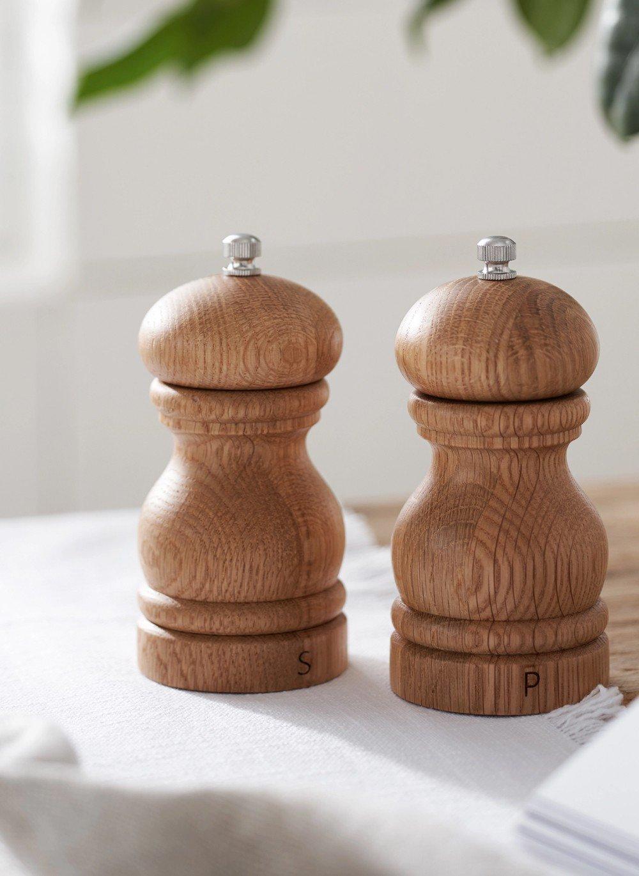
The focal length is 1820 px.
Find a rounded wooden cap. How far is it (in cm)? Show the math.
Position in the image: (496, 341)
Edge pixels: (395, 341), (598, 341)
Size in pixels = 598 − 395 = 203 px
Physical size ≈ 5.5 cm
Depth = focal length × physical size ÷ size in pixels = 1820 × 5.5 ÷ 203 = 49.3 cm
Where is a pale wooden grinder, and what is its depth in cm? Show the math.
Position in the image: (499, 500)
Edge pixels: (499, 237), (499, 714)
Size in pixels = 714 − 237 = 477 px
Physical size ≈ 13.1 cm
Depth = focal length × physical size ÷ size in pixels = 1820 × 13.1 ÷ 477 = 50.0 cm
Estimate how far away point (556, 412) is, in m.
0.491
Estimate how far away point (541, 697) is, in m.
0.502
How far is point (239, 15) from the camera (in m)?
0.301
